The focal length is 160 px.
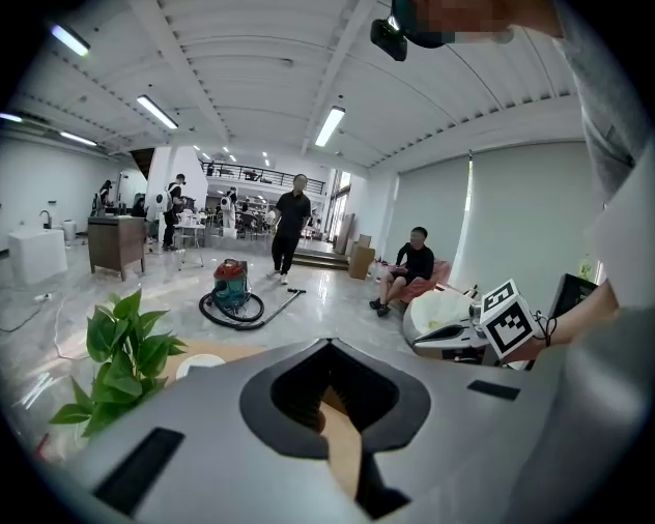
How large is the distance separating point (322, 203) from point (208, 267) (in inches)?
170.46

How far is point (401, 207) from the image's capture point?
10.090 ft

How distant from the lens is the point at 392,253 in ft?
10.646

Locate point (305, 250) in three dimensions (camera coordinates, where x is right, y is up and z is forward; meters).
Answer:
(-0.614, 0.329, 4.268)

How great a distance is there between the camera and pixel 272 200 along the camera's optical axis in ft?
17.185

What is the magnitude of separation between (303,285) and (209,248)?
2.916m

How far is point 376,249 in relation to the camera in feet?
11.538

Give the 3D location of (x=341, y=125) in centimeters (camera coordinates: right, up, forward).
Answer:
(25.8, 249.2, 232.3)

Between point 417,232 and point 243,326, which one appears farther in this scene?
point 417,232

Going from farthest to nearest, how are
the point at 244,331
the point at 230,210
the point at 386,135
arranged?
the point at 230,210, the point at 386,135, the point at 244,331

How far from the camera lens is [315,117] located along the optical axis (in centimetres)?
202.0

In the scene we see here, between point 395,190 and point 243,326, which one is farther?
point 395,190

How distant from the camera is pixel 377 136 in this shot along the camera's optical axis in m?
2.425

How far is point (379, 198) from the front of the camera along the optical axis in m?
3.504

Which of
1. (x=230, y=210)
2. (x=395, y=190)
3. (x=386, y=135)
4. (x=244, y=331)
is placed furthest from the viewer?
(x=230, y=210)

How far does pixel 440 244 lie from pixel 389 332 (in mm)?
1648

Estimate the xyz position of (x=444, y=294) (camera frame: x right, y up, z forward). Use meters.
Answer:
(1.329, -0.371, 1.528)

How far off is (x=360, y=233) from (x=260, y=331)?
3.713 meters

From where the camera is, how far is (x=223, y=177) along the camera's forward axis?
4.847 metres

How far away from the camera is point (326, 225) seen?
18.341 ft

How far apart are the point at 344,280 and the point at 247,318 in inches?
85.41

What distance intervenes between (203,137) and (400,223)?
5094 millimetres

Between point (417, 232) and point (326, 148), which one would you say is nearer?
point (417, 232)
